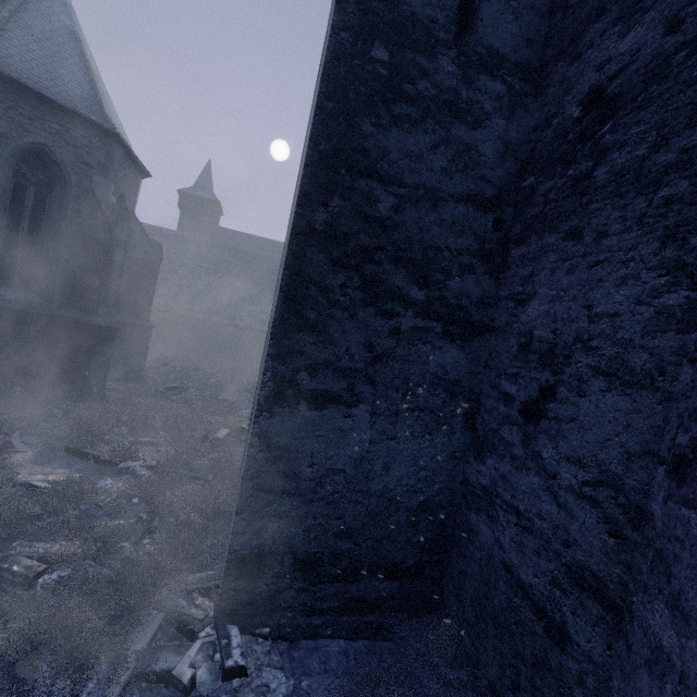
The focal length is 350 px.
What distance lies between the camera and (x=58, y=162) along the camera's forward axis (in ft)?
29.2

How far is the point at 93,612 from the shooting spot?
314cm

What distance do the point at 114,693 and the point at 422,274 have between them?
4.43 m

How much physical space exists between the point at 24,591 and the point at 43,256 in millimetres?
8974

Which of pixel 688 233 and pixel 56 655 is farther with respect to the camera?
pixel 56 655

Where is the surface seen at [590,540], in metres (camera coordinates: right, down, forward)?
(1.72, 1.36, 2.47)

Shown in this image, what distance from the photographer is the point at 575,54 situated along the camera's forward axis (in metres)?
3.56

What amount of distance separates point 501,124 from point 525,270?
1.73m

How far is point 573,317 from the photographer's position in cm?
298

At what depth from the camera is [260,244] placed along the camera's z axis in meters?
40.3

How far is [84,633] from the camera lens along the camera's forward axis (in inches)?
112

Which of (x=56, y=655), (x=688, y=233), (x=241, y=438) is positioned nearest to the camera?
(x=688, y=233)

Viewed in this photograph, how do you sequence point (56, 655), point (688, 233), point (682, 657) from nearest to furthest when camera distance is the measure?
point (682, 657) → point (688, 233) → point (56, 655)

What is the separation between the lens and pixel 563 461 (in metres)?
2.81

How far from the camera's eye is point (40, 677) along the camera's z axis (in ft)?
8.61

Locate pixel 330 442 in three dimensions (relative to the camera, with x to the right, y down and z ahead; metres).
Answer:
(-0.19, 0.97, 3.61)

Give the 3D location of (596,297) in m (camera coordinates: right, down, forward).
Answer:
(1.99, -0.41, 2.80)

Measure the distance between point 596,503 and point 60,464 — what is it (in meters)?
7.83

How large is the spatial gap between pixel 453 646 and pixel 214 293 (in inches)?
933

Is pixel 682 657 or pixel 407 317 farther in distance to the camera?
pixel 407 317

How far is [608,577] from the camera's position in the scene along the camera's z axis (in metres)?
2.32

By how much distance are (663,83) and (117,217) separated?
11.0 metres

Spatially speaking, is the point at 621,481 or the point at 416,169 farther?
the point at 416,169
